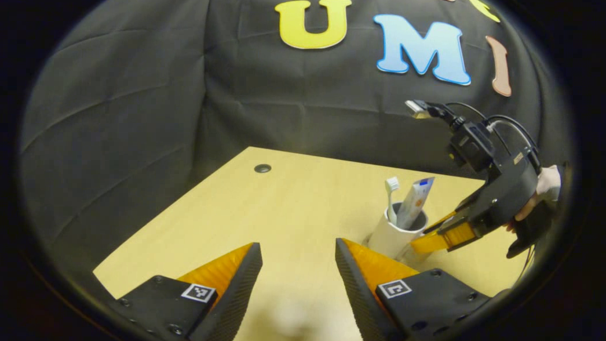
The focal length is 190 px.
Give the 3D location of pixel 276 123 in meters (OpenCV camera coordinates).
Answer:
(-0.120, -0.243, 0.820)

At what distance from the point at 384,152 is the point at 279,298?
2.312 feet

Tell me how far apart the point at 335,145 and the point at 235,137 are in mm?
509

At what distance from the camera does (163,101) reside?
25.35 inches

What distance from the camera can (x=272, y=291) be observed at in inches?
10.07

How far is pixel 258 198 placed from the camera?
1.681ft

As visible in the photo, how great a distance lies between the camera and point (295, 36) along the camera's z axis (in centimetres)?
60.1

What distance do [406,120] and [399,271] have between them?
72.8 centimetres

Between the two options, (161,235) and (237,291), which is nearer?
(237,291)

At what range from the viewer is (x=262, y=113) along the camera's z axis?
0.817 meters

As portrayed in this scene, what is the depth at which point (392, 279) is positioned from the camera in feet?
0.254

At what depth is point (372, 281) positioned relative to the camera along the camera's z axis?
3.15 inches

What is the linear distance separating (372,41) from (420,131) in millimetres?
467

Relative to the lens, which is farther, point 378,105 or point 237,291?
point 378,105

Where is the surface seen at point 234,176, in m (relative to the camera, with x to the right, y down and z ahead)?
(-0.234, 0.023, 0.608)

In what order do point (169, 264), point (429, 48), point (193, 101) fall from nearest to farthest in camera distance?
point (169, 264) < point (429, 48) < point (193, 101)

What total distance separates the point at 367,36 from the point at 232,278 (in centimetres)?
87.7

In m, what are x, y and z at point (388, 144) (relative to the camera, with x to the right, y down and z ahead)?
(0.358, -0.121, 0.711)

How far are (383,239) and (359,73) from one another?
671 mm

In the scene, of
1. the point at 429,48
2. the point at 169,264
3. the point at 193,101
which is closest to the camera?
the point at 169,264

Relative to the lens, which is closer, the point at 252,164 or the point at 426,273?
the point at 426,273

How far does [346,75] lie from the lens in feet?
2.116

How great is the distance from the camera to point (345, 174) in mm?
629
